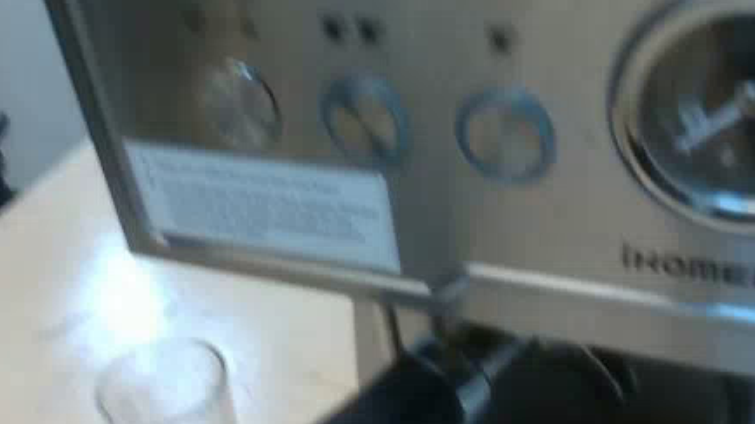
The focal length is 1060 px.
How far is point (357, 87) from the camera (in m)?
0.21
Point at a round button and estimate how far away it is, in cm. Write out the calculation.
Pixel: (503, 129)
Edge pixels: (458, 135), (552, 135)
Size in pixels = 552 - 458 = 94 px
Physical size ≈ 1.9 cm
Depth = focal length × physical size / size in pixels = 1060 × 1.9 / 94 = 21.4 cm
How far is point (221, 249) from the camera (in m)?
0.26
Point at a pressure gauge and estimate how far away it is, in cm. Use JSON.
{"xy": [743, 89], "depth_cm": 18.2}
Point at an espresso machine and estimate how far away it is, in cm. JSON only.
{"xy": [578, 124], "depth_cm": 19.6}
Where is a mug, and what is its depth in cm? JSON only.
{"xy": [573, 412], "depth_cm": 31.6}
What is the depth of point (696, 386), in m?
0.32
